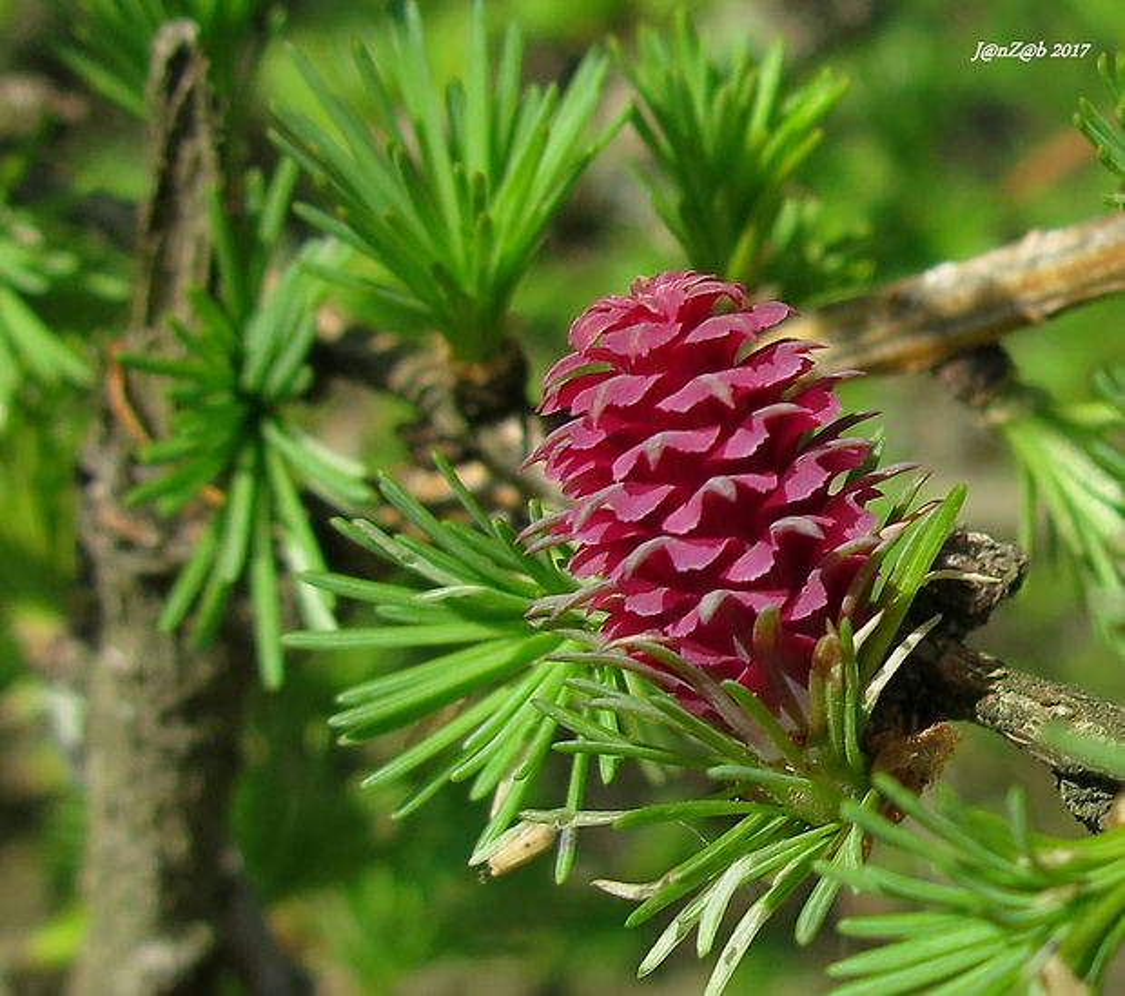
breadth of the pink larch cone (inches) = 0.7
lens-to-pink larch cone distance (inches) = 3.7
